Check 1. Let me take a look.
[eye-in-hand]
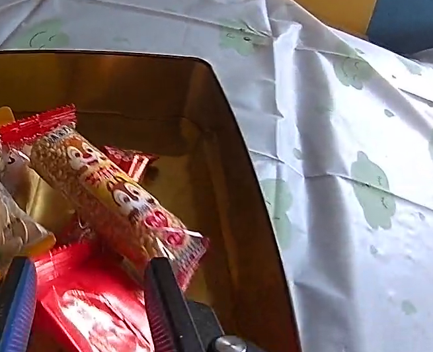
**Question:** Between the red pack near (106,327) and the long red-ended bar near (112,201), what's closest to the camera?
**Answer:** The red pack.

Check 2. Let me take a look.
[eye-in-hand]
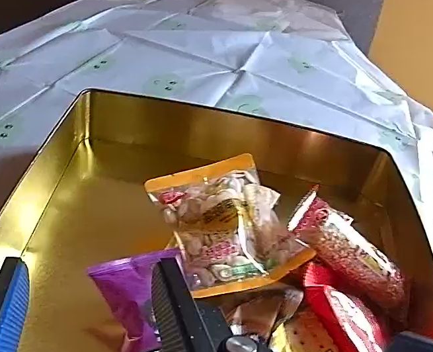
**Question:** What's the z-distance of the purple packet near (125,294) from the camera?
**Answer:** Approx. 20.4 cm.

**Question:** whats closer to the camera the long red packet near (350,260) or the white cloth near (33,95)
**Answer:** The long red packet.

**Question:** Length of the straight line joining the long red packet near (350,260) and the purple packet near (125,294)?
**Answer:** Approx. 13.9 cm.

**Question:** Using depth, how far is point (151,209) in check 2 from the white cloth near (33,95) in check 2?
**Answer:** Approx. 19.6 cm.

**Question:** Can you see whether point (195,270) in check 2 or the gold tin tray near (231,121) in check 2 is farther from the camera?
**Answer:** The gold tin tray near (231,121) in check 2.

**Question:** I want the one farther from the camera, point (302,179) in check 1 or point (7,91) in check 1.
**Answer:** Point (302,179) in check 1.

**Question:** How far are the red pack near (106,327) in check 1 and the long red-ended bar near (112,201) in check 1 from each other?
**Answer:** Approx. 5.5 cm.

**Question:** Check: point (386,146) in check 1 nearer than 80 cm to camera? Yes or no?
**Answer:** Yes.

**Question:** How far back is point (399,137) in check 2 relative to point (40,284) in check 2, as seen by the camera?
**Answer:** Approx. 23.6 cm.

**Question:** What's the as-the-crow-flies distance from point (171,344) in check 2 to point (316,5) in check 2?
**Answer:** Approx. 97.8 cm.

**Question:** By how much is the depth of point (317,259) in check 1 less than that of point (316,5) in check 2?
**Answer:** 67.4 cm.

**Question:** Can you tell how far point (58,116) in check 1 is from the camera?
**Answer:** Approx. 19.7 cm.

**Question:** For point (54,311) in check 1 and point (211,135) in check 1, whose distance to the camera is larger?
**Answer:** Point (211,135) in check 1.

